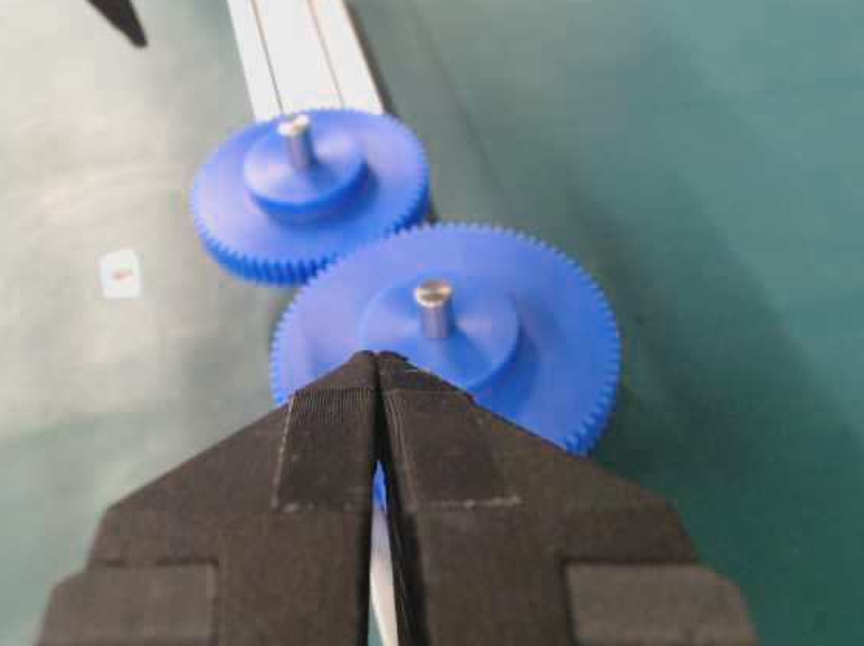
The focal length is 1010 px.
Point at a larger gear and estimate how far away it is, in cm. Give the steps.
Location: (469, 330)
Endpoints: (294, 300), (618, 353)
Apparent size = sqrt((618 - 294)**2 + (353 - 300)**2) = 328 px
Actual size ~ 12.1 cm
Depth = focal length * actual size / apparent size = 1010 * 12.1 / 328 = 37.3 cm
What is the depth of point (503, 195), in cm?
47.2
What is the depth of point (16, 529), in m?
0.40
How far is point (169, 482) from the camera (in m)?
0.10
